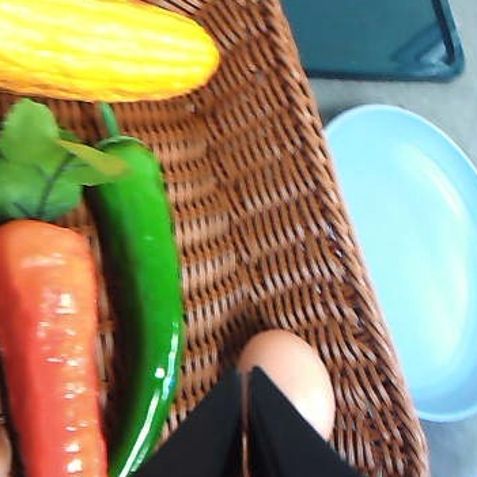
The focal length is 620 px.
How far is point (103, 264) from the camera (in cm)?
27.2
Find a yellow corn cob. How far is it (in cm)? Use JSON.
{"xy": [65, 38], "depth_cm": 24.6}
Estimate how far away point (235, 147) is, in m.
0.323
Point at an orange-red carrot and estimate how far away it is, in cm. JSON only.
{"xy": [46, 359], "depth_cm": 22.1}
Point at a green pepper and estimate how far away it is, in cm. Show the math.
Position in the image: (143, 296)
Edges: (110, 297), (182, 292)
Apparent span = sqrt((182 - 110)^2 + (297 - 292)^2) = 72 px
Real span ≈ 3.2 cm
Distance = focal length * real span / apparent span = 620 * 3.2 / 72 = 27.6 cm
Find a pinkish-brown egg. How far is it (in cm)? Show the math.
Position in the image: (292, 373)
Edges: (251, 338), (335, 406)
Apparent span = sqrt((335 - 251)^2 + (406 - 338)^2) = 108 px
Real span ≈ 4.9 cm
Distance = focal length * real span / apparent span = 620 * 4.9 / 108 = 28.1 cm
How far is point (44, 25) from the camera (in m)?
0.240
